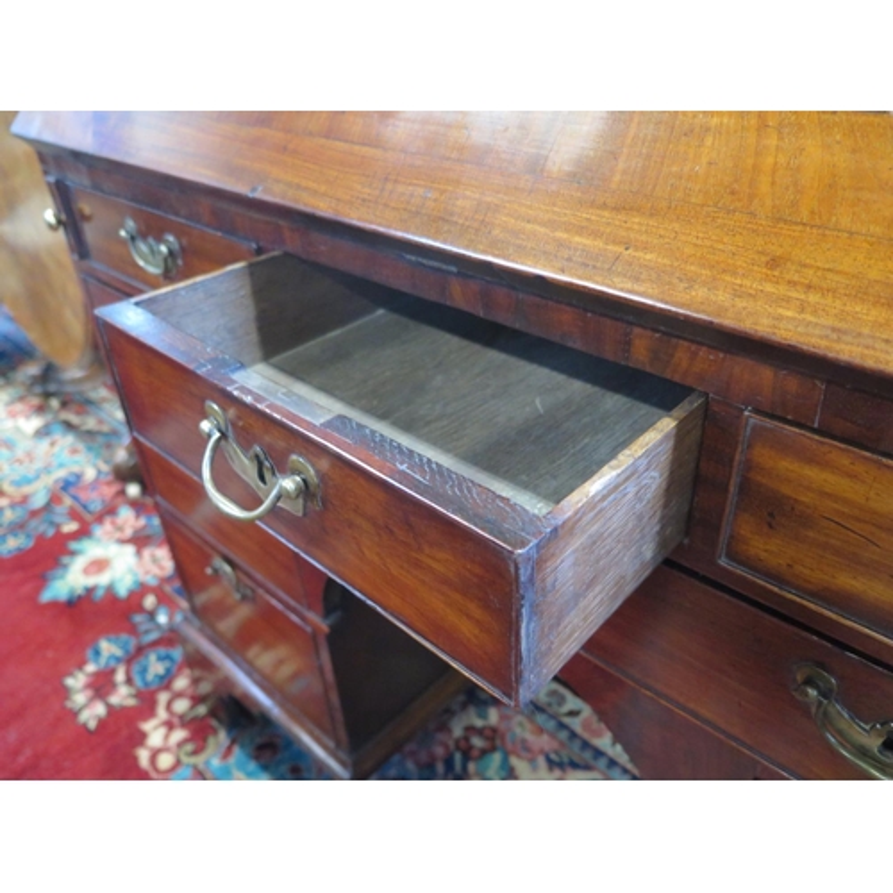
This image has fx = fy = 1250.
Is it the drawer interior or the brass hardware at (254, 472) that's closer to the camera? the brass hardware
